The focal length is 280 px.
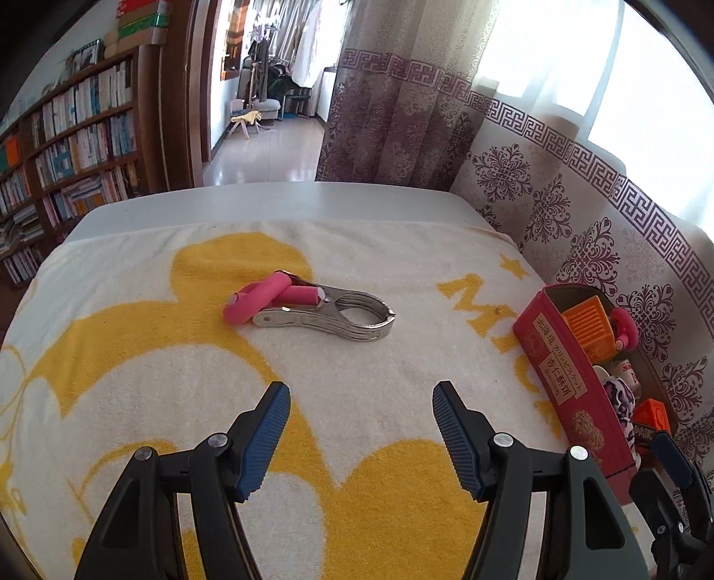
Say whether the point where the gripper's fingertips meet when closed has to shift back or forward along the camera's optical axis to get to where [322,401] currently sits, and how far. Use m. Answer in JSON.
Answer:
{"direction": "forward", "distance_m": 0.055}

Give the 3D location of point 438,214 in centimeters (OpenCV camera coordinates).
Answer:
(13.1, -16.8, 42.9)

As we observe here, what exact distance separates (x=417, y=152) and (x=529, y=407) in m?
0.479

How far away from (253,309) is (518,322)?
258 mm

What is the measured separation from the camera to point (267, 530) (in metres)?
0.118

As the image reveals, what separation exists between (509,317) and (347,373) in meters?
0.199

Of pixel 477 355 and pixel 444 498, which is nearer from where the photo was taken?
pixel 444 498

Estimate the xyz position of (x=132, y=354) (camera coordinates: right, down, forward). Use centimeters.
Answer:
(-19.4, 3.4, 17.1)

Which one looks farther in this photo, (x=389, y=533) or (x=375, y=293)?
(x=375, y=293)

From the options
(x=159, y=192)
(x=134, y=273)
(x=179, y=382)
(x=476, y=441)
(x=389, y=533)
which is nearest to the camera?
(x=476, y=441)

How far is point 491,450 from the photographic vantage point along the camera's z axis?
71 millimetres

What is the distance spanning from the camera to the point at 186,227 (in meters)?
0.292

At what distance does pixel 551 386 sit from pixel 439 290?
0.517ft

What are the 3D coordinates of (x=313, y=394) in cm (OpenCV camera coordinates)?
(-3.4, 5.7, 18.8)

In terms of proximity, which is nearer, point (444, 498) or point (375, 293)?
point (444, 498)

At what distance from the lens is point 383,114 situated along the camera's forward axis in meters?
0.418

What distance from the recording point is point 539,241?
0.399 m

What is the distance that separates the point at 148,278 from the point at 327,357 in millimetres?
213

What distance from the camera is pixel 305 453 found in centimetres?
15.8

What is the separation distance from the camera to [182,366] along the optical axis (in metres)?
0.178

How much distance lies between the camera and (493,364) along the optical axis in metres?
0.233

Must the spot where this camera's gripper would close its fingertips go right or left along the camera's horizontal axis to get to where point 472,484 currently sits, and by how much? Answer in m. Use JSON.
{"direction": "right", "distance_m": 0.033}

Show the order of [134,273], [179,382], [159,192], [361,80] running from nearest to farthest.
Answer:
1. [179,382]
2. [134,273]
3. [361,80]
4. [159,192]

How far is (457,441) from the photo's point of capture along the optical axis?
0.084 m

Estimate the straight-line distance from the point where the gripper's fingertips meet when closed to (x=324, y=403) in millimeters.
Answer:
67

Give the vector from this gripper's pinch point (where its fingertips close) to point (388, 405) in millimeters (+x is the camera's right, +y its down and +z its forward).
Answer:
(20, 32, 62)
